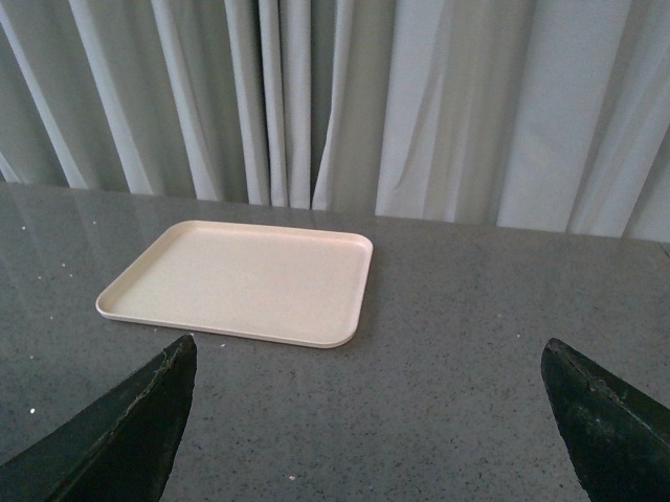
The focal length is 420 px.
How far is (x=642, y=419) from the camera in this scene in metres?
0.071

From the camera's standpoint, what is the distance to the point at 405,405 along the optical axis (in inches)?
14.44

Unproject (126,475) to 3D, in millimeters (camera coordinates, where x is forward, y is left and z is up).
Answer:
(72, 36, -38)

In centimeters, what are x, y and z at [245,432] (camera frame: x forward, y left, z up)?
(34.5, 7.5, -14.7)

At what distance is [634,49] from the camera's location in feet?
1.569

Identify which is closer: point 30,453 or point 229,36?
point 30,453

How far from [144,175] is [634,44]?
0.722 metres

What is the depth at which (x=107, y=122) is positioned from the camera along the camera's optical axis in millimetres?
706

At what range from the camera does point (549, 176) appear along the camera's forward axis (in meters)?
0.573

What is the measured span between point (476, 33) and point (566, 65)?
0.114 meters

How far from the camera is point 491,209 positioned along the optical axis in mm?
657

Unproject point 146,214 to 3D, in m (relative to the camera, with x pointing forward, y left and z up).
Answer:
(0.684, 0.312, 0.068)

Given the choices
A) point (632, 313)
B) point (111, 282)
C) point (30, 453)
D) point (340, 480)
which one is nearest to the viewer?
point (30, 453)

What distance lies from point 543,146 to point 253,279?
0.422m

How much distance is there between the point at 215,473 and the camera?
1.033 feet

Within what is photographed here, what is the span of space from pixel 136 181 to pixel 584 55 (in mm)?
697

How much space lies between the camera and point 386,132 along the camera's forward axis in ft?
1.954

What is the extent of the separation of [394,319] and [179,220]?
39.6cm

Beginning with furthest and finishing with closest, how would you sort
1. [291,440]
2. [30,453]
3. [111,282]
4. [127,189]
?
[127,189] > [111,282] > [291,440] > [30,453]

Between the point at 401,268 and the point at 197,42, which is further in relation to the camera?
the point at 197,42

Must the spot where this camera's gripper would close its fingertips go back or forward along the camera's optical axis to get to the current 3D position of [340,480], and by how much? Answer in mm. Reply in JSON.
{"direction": "forward", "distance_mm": 210}

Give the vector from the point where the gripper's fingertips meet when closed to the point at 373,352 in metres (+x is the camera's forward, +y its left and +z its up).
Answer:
(0.320, -0.030, -0.075)

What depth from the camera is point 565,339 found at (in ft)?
1.431

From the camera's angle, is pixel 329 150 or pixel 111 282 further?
pixel 329 150

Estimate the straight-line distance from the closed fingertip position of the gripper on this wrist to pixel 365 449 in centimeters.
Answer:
26.7

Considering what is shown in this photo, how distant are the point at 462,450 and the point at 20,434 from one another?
1.191 ft

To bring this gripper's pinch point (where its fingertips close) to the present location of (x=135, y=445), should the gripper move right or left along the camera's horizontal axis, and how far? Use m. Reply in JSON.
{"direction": "left", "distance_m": 0.043}
